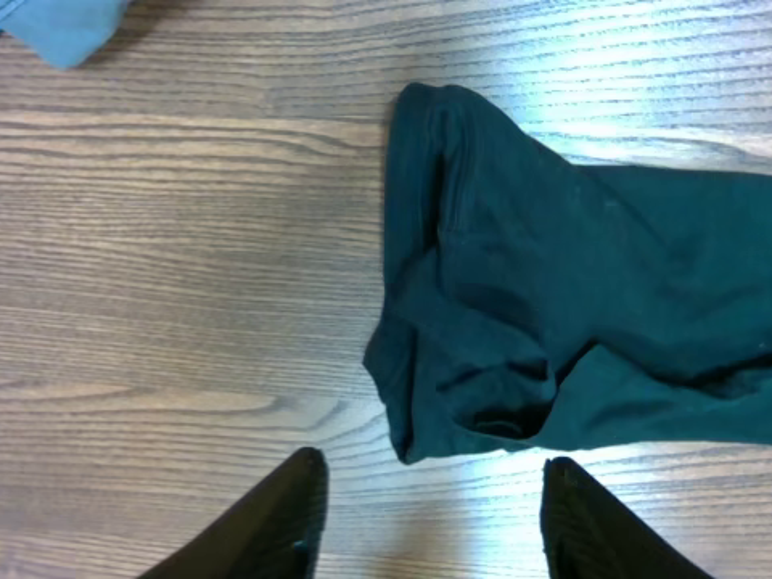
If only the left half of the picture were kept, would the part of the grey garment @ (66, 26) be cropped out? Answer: no
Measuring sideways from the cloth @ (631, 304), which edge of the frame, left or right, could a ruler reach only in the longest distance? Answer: left
